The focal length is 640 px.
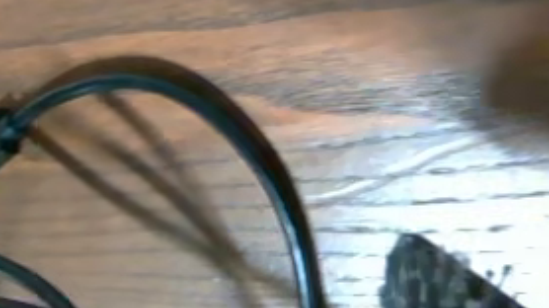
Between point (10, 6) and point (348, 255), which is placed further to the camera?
point (10, 6)

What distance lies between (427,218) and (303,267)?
0.03m

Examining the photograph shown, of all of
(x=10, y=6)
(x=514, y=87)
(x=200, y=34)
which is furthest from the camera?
(x=10, y=6)

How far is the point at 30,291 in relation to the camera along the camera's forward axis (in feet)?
0.63

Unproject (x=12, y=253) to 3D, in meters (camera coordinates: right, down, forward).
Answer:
(-0.082, 0.032, 0.196)

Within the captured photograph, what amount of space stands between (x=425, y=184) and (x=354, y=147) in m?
0.01

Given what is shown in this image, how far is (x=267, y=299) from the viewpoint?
0.16m

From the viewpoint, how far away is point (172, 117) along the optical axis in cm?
15.3

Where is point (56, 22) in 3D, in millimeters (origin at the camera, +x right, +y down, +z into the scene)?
(-57, -34, 160)

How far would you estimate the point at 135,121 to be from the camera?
0.519 ft

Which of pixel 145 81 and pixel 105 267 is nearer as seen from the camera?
pixel 145 81

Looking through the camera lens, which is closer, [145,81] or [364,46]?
[364,46]

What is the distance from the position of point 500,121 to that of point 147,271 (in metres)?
0.10

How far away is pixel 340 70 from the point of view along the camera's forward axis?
13.2cm

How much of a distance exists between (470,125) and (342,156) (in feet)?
0.09

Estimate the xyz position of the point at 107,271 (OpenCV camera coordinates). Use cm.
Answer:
(-4.7, 3.3, 17.9)

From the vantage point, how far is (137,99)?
0.16m

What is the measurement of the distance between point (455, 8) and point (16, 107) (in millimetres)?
121

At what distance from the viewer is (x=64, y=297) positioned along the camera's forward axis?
0.19 metres

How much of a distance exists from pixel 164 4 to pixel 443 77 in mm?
62

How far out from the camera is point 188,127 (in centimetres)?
15.2

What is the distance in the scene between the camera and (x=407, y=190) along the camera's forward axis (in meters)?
0.13

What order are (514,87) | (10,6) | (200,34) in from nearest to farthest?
1. (514,87)
2. (200,34)
3. (10,6)
